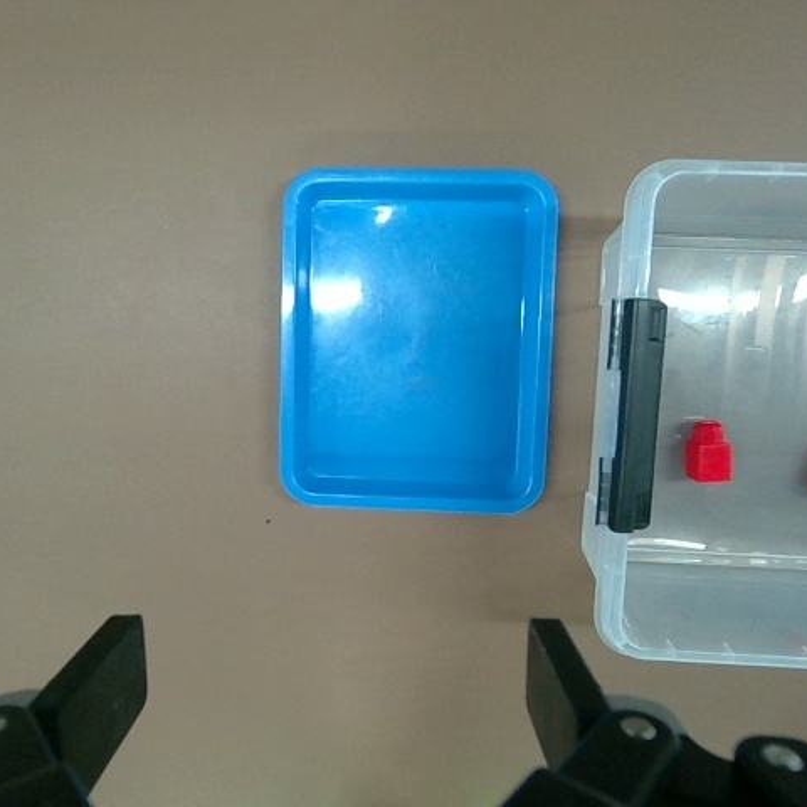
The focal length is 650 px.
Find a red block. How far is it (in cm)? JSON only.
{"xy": [710, 454], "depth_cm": 62.0}
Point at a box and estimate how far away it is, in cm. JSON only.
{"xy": [735, 327], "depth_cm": 64.4}
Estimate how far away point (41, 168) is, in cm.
67.0
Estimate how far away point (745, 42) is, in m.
0.618
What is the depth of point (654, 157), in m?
0.634
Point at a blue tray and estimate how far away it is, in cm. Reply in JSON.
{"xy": [417, 273], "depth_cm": 65.8}
